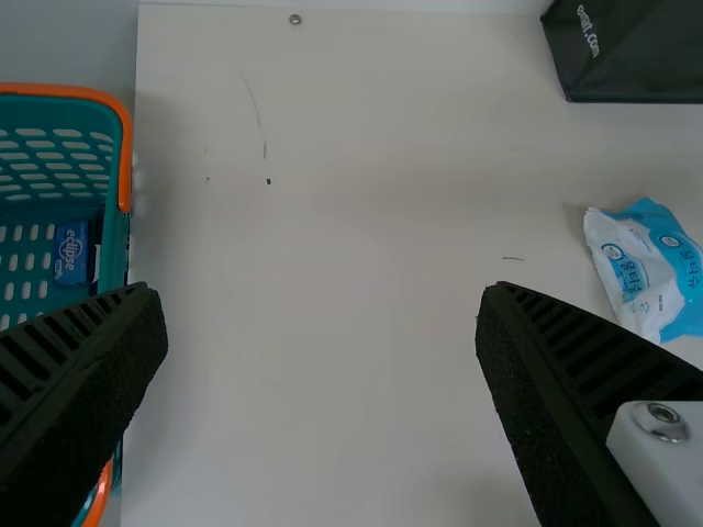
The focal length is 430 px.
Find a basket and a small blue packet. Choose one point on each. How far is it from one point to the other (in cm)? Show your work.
Basket: at (64, 134), depth ~ 41.5 cm
Small blue packet: at (71, 246), depth ~ 48.6 cm
Gap across the image ~ 11.5 cm
Depth gap = 48.6 - 41.5 = 7.1 cm
Total distance = sqrt(gap across the image**2 + depth gap**2) = sqrt(11.5**2 + 7.1**2) = 13.5 cm
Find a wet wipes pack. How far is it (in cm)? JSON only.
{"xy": [648, 260], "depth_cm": 38.5}
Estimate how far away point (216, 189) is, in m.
0.414
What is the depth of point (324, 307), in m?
0.392
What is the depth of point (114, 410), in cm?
8.8
